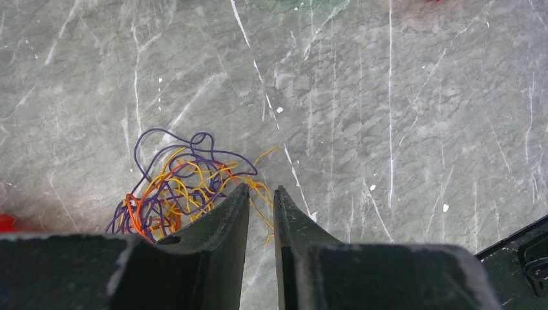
Q: How far apart are point x=337, y=121 and point x=194, y=135 in real space, point to point?
Options: 67.5 centimeters | 33.1 centimeters | 138.0 centimeters | 16.2 centimeters
A: 16.2 centimeters
Q: What's the depth of point x=337, y=121 in this frame?
Options: 32.5 centimeters | 15.2 centimeters
A: 32.5 centimeters
Q: When you look at this photo, can you tell me which of the two, point x=427, y=104 or point x=194, y=135, is positioned farther away from the camera that took it?
Options: point x=427, y=104 | point x=194, y=135
A: point x=427, y=104
Q: Point x=467, y=216 is how far from the camera?
Options: 16.6 centimeters | 35.7 centimeters
A: 35.7 centimeters
Q: Out of point x=333, y=206 and point x=184, y=243, which one is the farther away?
Options: point x=333, y=206 | point x=184, y=243
A: point x=333, y=206
